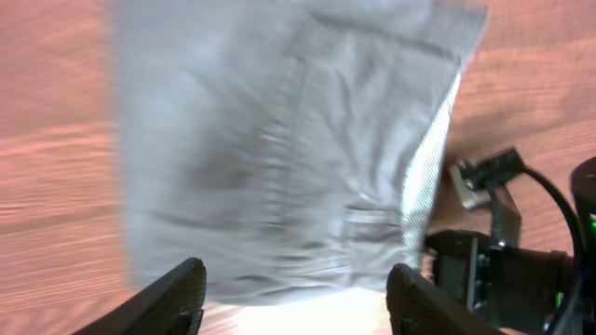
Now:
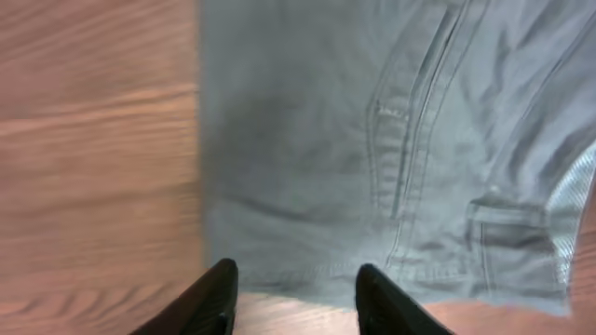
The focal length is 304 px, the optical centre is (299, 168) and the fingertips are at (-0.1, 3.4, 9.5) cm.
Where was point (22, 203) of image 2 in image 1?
out of view
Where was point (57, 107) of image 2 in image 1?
out of view
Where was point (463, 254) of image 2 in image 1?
[341, 250]
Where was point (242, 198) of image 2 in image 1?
[157, 213]
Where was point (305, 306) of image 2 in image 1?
[218, 305]
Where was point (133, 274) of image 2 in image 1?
[66, 292]
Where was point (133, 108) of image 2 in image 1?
[62, 141]
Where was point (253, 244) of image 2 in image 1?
[171, 252]
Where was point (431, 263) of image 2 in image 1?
[315, 259]
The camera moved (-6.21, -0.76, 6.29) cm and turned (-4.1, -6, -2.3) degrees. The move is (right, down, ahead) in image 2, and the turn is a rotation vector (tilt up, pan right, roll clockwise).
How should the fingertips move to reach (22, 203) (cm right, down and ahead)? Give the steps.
In image 1: out of view, so can't triangulate
Estimated depth ≈ 24.4 cm
Right of the camera ≈ -22.5 cm
Down from the camera ≈ 2.8 cm
From the fingertips = (right, down, depth) - fingertips = (-22.5, 2.8, 24.4) - (-0.1, 3.4, 9.5) = (-22.4, -0.6, 14.9) cm
Between the fingers? no
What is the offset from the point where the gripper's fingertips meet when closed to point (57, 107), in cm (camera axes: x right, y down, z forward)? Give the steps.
In image 1: out of view, so can't triangulate
Estimated depth ≈ 21.8 cm
Right of the camera ≈ -17.6 cm
Down from the camera ≈ -4.4 cm
From the fingertips = (right, down, depth) - fingertips = (-17.6, -4.4, 21.8) - (-0.1, 3.4, 9.5) = (-17.5, -7.8, 12.3) cm
Between the fingers? no
